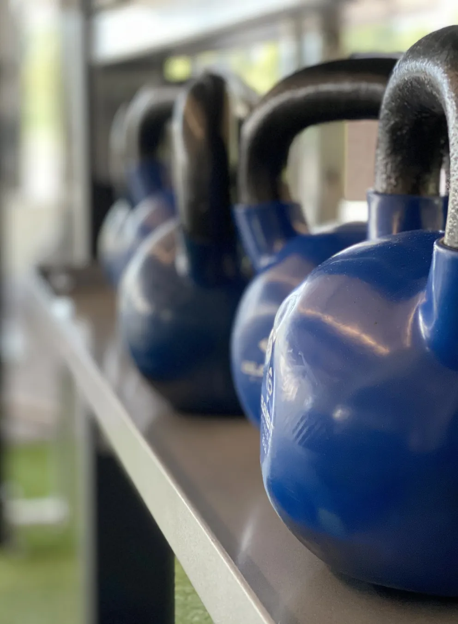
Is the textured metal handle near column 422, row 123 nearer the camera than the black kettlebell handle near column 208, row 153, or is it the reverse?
The textured metal handle.

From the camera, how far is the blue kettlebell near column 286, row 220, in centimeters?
101.7 cm.

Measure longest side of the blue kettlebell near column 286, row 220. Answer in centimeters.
24.1 cm.

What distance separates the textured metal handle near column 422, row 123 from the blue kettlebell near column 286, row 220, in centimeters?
21.3 cm.

